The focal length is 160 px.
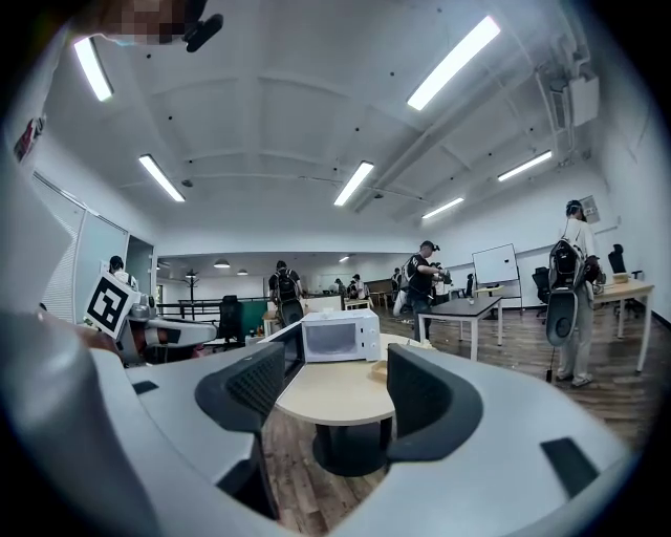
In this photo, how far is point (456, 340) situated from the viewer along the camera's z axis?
2.419 meters

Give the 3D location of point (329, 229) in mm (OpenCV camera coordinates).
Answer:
(-181, -1074, 4383)

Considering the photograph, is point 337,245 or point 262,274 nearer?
point 337,245

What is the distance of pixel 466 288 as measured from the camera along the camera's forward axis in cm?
434.7

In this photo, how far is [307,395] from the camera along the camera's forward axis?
522 mm

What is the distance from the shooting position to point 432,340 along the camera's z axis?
273.8cm

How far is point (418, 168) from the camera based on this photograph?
297.4 centimetres

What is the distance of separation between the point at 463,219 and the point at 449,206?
1559 mm

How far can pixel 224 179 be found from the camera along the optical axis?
2941 millimetres

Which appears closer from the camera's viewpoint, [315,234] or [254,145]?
[254,145]

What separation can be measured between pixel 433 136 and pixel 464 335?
3793mm

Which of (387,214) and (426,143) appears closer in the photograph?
(426,143)

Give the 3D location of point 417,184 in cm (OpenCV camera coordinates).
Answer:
(208.9, -212.9, 351.4)

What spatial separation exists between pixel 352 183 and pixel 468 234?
418.8cm

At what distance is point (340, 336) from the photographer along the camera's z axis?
0.994 metres

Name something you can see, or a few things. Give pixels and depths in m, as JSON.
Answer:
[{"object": "container", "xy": [377, 371], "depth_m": 0.616}, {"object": "microwave", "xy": [342, 336], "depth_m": 0.992}]

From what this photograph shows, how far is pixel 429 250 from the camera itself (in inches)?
90.18

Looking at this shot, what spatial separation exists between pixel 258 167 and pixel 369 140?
231.8 cm
